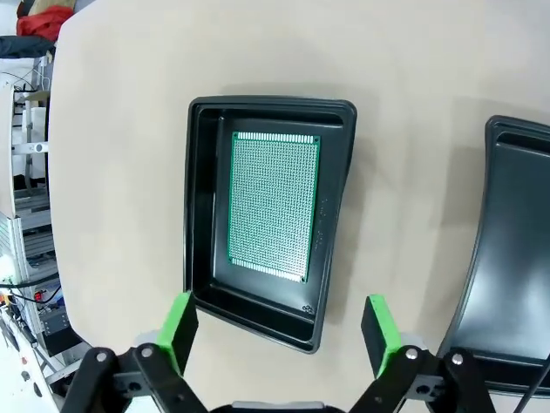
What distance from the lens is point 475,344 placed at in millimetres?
194

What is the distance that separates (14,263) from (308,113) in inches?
59.99

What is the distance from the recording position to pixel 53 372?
1.323 metres

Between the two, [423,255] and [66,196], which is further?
[66,196]

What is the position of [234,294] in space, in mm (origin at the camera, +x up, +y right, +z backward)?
(-85, -39, -290)

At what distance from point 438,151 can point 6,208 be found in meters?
1.580

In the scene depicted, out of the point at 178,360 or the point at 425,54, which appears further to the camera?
the point at 425,54

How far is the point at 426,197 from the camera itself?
0.204m

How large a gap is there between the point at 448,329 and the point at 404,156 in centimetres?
12.7

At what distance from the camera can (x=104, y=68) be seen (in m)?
0.344

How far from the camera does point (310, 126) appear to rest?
0.766ft

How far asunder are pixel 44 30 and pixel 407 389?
9.365 ft

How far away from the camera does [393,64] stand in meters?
0.199

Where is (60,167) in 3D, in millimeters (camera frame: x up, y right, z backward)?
(66, -354, -427)

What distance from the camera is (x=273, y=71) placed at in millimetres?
242

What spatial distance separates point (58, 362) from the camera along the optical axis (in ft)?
5.399

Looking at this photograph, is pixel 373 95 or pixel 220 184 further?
pixel 220 184

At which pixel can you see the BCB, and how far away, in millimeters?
(272, 206), 260 millimeters
